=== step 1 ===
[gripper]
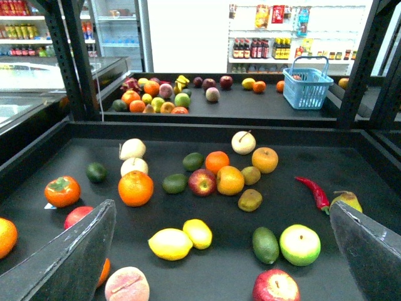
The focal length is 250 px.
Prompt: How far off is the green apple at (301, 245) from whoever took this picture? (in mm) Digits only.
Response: 520

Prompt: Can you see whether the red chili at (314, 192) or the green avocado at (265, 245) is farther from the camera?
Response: red chili

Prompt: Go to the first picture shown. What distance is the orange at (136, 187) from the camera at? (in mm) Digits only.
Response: 672

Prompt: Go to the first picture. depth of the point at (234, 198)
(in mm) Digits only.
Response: 739

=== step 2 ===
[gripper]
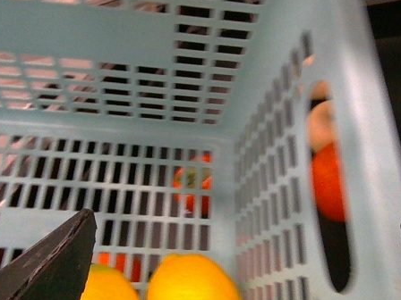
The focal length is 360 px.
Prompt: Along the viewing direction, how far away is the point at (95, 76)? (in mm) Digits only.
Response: 279

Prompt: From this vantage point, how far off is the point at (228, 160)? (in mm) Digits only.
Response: 334

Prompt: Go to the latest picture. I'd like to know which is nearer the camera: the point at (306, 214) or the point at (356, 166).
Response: point at (356, 166)

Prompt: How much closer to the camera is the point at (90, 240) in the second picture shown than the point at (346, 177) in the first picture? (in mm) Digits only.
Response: 725

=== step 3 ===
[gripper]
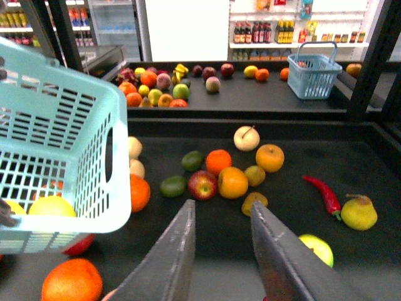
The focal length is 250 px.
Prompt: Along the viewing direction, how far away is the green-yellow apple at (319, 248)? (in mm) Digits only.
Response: 487

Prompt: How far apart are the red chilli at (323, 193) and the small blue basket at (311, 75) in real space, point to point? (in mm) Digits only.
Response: 696

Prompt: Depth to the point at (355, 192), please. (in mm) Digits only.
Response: 709

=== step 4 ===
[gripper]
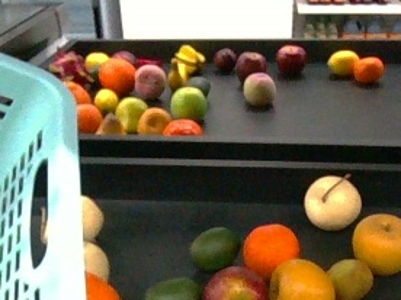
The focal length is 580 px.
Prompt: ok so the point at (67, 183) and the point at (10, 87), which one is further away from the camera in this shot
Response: point at (10, 87)

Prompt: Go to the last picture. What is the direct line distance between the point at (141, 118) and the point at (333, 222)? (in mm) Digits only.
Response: 536

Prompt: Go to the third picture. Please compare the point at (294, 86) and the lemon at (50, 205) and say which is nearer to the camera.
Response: lemon at (50, 205)

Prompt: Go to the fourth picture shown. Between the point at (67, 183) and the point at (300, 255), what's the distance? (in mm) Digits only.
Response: 502

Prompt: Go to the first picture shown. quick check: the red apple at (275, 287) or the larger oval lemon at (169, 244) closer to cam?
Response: red apple

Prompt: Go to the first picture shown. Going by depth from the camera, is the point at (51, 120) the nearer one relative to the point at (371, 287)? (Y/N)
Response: N.

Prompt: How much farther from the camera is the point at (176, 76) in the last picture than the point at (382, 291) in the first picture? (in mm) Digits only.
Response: 1475

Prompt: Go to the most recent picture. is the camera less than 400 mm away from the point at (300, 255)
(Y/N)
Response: N.

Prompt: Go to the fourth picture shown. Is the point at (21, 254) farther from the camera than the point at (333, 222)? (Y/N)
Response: N.

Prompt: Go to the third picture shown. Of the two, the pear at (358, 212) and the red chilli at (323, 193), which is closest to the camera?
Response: pear

